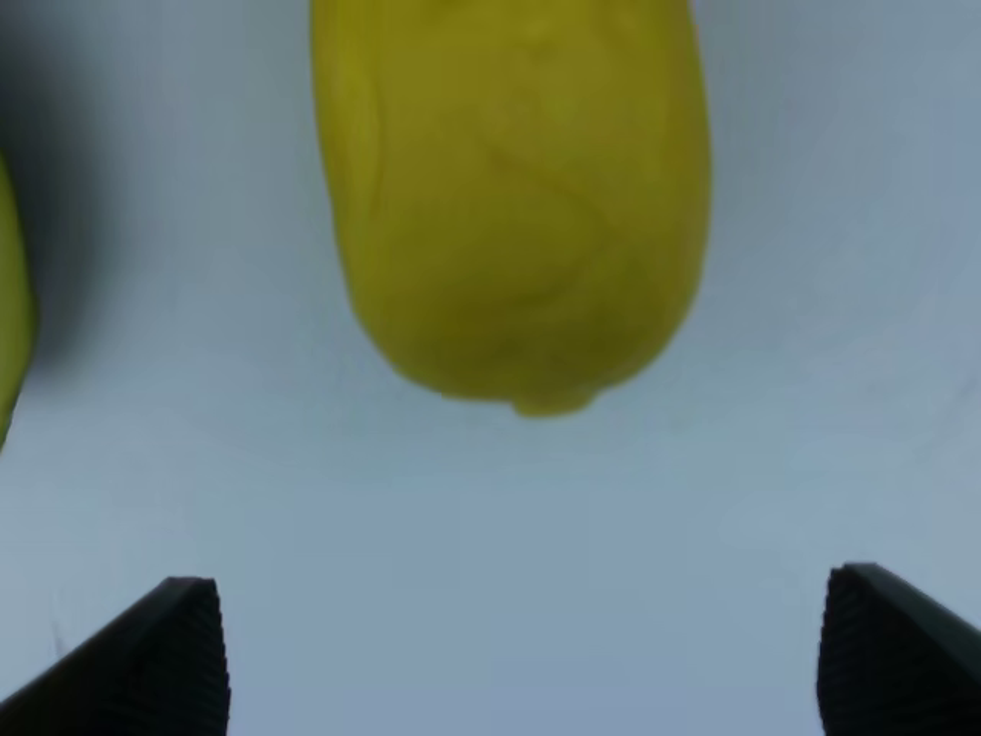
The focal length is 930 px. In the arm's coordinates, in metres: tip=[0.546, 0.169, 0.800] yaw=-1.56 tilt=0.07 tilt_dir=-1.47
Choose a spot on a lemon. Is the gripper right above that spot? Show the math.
Lemon: at (514, 200)
Where the gripper would land: (485, 372)
Gap right in the picture ≈ 0.002 m
Gap up in the picture ≈ 0.047 m
Picture right, in the arm's axes = (cos(yaw), sin(yaw)) = (cos(-1.56), sin(-1.56)) = (0.011, -1.000)
Picture up, in the arm's axes = (-sin(yaw), cos(yaw)) = (1.000, 0.011)
Move = gap right * picture right + gap up * picture up = 0.002 * (0.011, -1.000) + 0.047 * (1.000, 0.011) = (0.047, -0.001) m
Target = tip + move = (0.546, 0.169) + (0.047, -0.001) = (0.593, 0.168) m
Length of the move = sqrt(0.047^2 + (-0.001)^2) = 0.047 m
Lined up (within 0.02 m)? 0.047 >= 0.02, so no
